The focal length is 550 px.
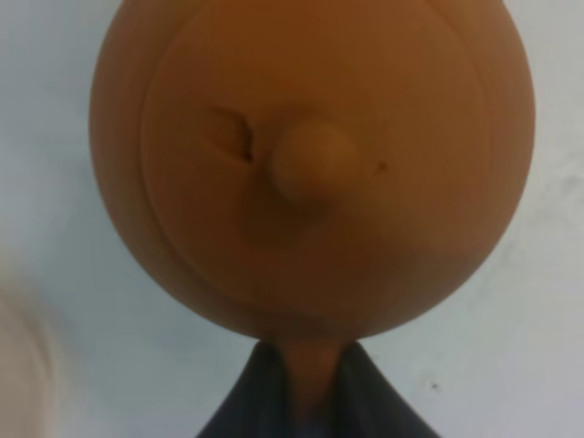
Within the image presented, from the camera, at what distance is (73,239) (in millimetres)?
209

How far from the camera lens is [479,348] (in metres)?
0.22

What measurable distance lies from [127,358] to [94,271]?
4.1 cm

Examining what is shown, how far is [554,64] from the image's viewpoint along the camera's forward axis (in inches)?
7.01

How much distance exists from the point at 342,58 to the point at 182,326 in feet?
0.53

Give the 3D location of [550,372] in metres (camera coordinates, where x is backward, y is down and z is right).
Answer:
(-0.223, 0.060, 0.101)

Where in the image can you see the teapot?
(310, 164)

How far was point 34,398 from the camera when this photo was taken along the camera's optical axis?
211 mm

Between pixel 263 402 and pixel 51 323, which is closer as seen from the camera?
pixel 263 402

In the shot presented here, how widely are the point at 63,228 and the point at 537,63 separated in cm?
17.4

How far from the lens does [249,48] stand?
0.09 metres

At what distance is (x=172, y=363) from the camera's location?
0.23m

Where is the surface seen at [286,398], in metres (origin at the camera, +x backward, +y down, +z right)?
(-0.102, 0.032, -0.002)

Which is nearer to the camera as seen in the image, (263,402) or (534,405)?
(263,402)

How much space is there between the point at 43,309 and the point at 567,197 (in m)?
0.20

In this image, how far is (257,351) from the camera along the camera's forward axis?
0.11m

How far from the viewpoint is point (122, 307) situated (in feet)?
0.72
